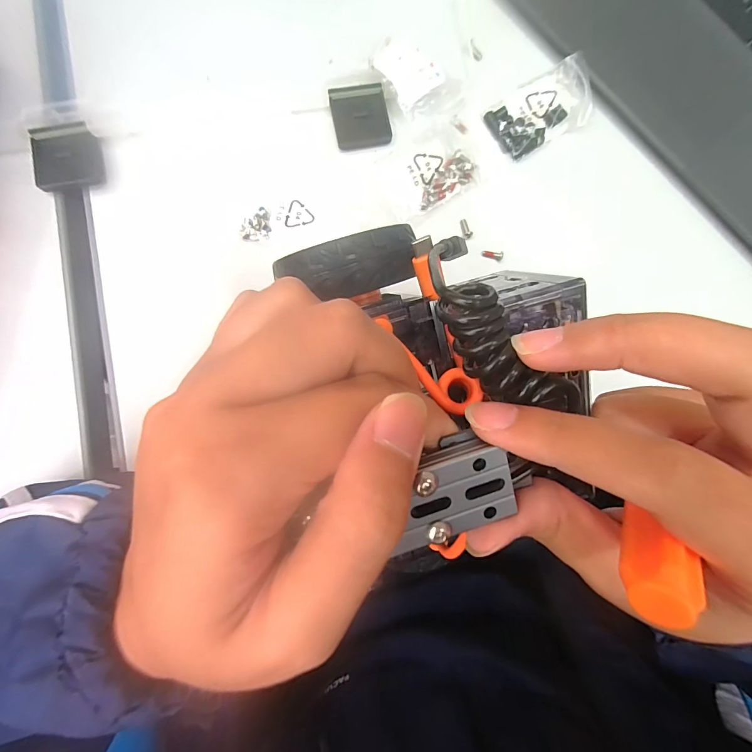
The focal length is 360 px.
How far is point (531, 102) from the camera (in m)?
0.24
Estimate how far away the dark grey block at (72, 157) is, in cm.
23.4
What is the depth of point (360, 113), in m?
0.24
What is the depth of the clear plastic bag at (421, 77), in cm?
24.1
